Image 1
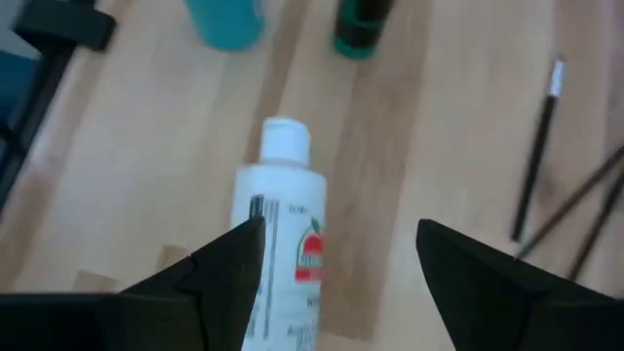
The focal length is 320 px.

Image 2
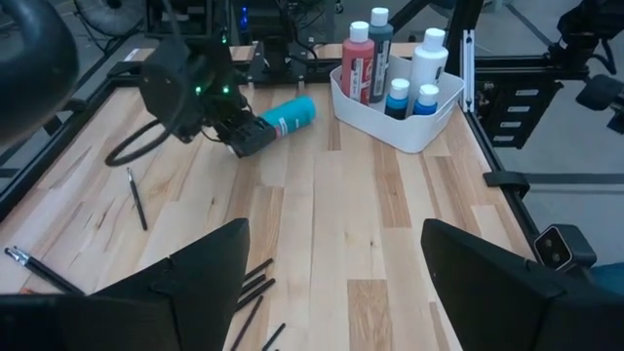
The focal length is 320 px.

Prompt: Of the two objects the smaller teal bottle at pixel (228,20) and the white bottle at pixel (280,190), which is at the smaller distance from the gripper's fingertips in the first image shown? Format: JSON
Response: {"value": "white bottle"}

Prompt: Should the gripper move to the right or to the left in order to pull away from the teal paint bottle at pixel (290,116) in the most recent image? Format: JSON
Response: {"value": "right"}

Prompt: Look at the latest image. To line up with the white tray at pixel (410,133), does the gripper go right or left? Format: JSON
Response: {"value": "right"}

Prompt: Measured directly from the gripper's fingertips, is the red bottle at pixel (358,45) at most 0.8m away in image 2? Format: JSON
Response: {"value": true}

